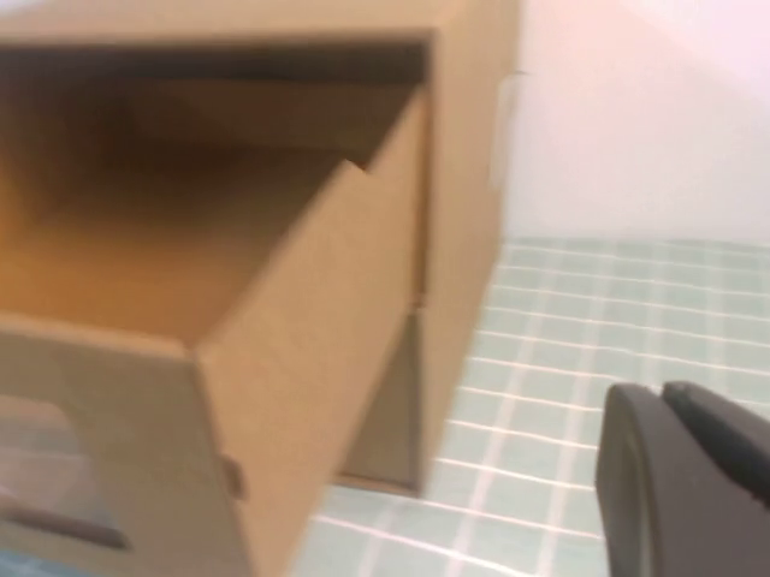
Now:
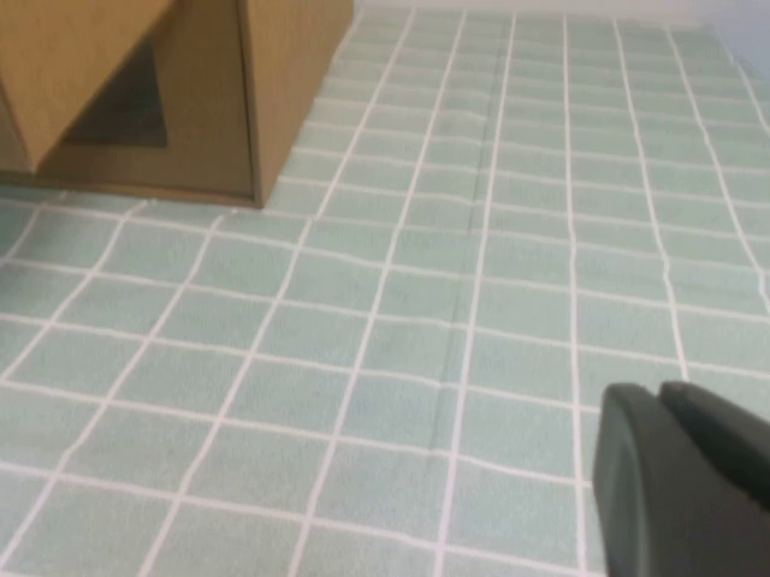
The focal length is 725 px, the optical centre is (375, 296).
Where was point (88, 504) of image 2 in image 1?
out of view
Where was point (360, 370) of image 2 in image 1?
out of view
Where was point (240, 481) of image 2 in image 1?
out of view
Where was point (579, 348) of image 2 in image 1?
out of view
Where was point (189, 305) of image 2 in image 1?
out of view
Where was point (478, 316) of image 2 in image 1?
out of view
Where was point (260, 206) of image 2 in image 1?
[420, 495]
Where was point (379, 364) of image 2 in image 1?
out of view
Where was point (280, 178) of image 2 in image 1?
[438, 461]
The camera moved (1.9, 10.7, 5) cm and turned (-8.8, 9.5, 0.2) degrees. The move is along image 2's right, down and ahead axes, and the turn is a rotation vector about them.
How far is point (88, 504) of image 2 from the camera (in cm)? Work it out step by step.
In image 1: out of view, so can't triangulate
Depth ≈ 26.1 cm
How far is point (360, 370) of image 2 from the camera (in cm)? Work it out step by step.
In image 1: out of view, so can't triangulate
Depth ≈ 31.5 cm
